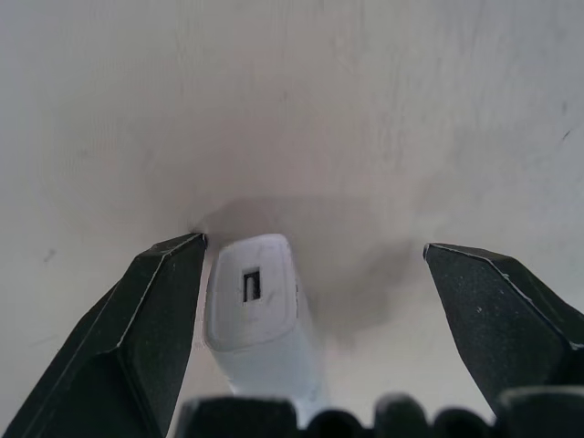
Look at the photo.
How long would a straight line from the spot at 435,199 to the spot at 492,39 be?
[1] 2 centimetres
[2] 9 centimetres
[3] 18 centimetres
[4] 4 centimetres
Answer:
[4]
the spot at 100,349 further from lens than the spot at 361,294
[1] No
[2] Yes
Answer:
[1]
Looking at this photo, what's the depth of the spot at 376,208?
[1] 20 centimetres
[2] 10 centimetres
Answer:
[2]
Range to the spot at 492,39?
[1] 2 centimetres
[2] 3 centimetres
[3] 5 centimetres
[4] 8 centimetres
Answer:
[4]
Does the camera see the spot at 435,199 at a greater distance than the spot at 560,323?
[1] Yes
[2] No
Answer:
[1]
